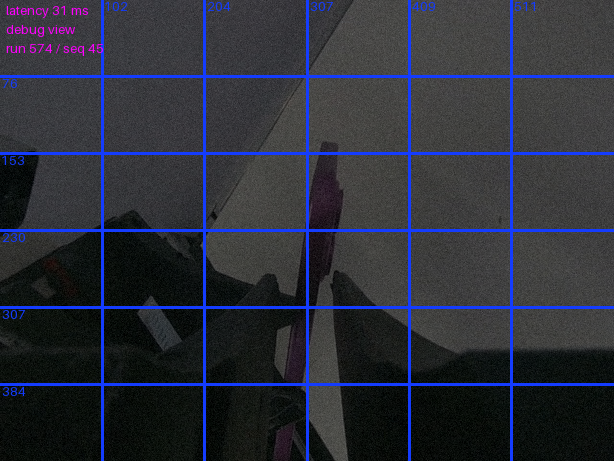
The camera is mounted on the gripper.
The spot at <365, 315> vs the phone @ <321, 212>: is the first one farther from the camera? no
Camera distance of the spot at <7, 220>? 0.162 meters from the camera.
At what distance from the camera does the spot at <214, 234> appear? About 0.530 meters from the camera.
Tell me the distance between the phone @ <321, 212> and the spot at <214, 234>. About 0.434 meters apart.
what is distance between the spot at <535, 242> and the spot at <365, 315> Estimated: 0.249 meters.
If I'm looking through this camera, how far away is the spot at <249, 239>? Maybe 0.484 meters.
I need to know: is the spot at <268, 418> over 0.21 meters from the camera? no
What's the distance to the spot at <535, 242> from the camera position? I'd say 0.287 meters.
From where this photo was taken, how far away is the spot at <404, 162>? The spot at <404, 162> sits about 0.365 meters away.
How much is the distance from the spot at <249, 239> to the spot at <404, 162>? Close to 0.220 meters.
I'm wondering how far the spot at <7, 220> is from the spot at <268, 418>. I'd say 0.145 meters.
